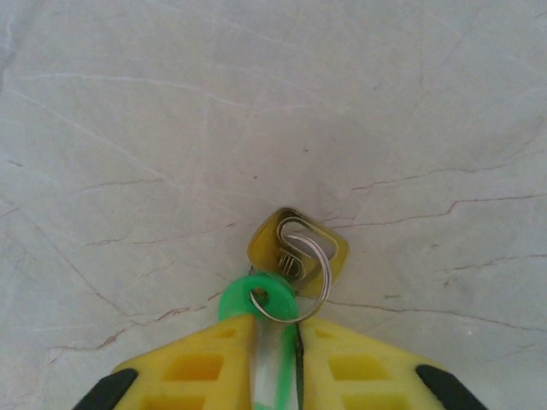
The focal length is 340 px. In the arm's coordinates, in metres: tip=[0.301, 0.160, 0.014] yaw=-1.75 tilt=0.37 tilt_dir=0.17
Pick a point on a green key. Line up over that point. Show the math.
Green key: at (235, 301)
Where the gripper would land: (276, 328)
Offset right in the picture ~ -0.011 m
Offset up in the picture ~ 0.008 m
Picture right, in the arm's axes = (cos(yaw), sin(yaw)) = (cos(-1.75), sin(-1.75)) = (-0.178, -0.984)
Picture up, in the arm's axes = (-sin(yaw), cos(yaw)) = (0.984, -0.178)
Move = offset right * picture right + offset up * picture up = -0.011 * (-0.178, -0.984) + 0.008 * (0.984, -0.178) = (0.010, 0.009) m
New position = tip + move = (0.301, 0.160) + (0.010, 0.009) = (0.311, 0.169) m
Length of the move = sqrt(0.010**2 + 0.009**2) = 0.013 m
Lined up already (within 0.02 m)? 0.013 < 0.02, so yes
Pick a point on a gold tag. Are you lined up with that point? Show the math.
Gold tag: at (267, 242)
Where the gripper would land: (276, 328)
Offset right in the picture ~ -0.002 m
Offset up in the picture ~ 0.025 m
Picture right, in the arm's axes = (cos(yaw), sin(yaw)) = (cos(-1.75), sin(-1.75)) = (-0.178, -0.984)
Picture up, in the arm's axes = (-sin(yaw), cos(yaw)) = (0.984, -0.178)
Move = offset right * picture right + offset up * picture up = -0.002 * (-0.178, -0.984) + 0.025 * (0.984, -0.178) = (0.025, -0.002) m
New position = tip + move = (0.301, 0.160) + (0.025, -0.002) = (0.326, 0.158) m
Length of the move = sqrt(0.025**2 + (-0.002)**2) = 0.025 m
Lined up (within 0.02 m)? 0.025 >= 0.02, so no
